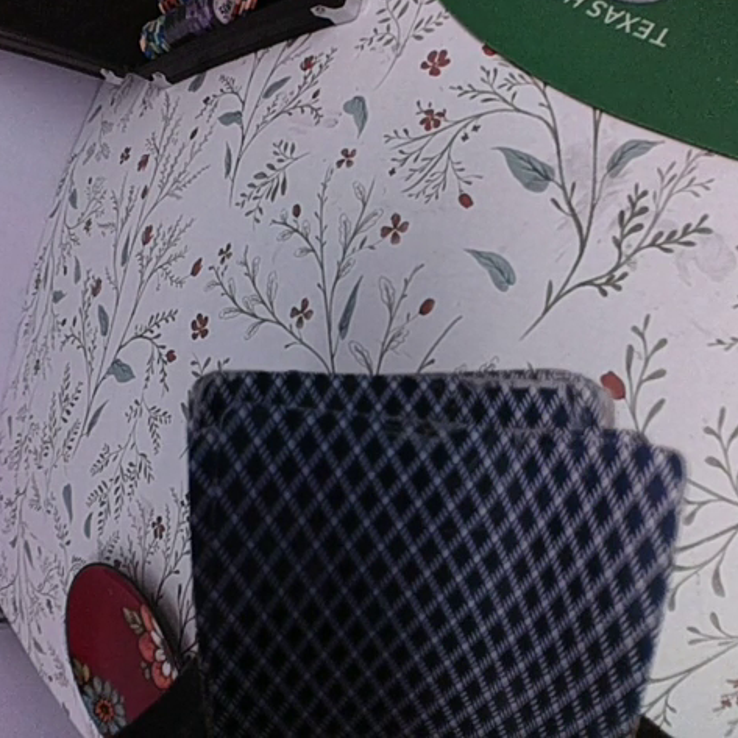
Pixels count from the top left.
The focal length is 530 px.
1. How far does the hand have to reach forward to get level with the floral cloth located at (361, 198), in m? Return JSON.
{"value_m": 0.197}
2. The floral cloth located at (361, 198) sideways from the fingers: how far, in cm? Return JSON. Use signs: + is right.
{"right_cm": -1.5}
